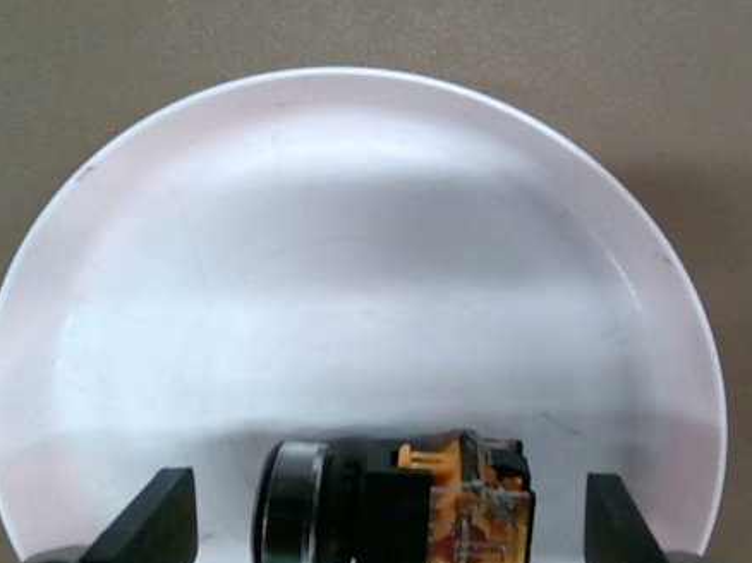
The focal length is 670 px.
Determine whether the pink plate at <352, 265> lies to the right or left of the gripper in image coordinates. left
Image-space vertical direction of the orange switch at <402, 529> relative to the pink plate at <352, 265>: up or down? down
